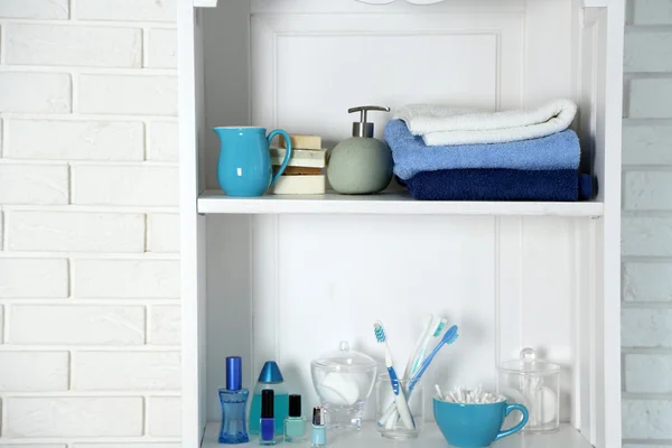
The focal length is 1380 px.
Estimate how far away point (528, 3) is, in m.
2.337
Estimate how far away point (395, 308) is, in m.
2.361
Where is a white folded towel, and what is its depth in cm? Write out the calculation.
Pixel: (486, 122)
Opposite edges: (397, 118), (574, 118)
Apparent size = 574 - 397 = 177 px
True size: about 27.5 cm
Distance from the camera = focal length * true size / apparent size = 1380 * 27.5 / 177 = 214.4 cm
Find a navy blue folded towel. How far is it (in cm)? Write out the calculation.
Pixel: (502, 185)
Opposite edges: (406, 183), (591, 185)
Apparent size = sqrt((591 - 406)^2 + (185 - 183)^2) = 185 px
True size: about 28.8 cm
Distance from the camera = focal length * true size / apparent size = 1380 * 28.8 / 185 = 214.8 cm
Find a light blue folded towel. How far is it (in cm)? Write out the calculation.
Pixel: (479, 154)
Opposite edges: (392, 151), (580, 154)
Apparent size = sqrt((580 - 392)^2 + (154 - 151)^2) = 188 px
True size: about 29.1 cm
Distance from the camera = focal length * true size / apparent size = 1380 * 29.1 / 188 = 213.6 cm
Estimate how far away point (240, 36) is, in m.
2.330
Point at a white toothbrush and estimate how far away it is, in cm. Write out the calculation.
Pixel: (417, 358)
Opposite edges: (384, 423), (438, 317)
Apparent size = sqrt((438 - 384)^2 + (423 - 317)^2) = 119 px
True size: about 20.0 cm
Distance from the camera = focal length * true size / apparent size = 1380 * 20.0 / 119 = 231.9 cm
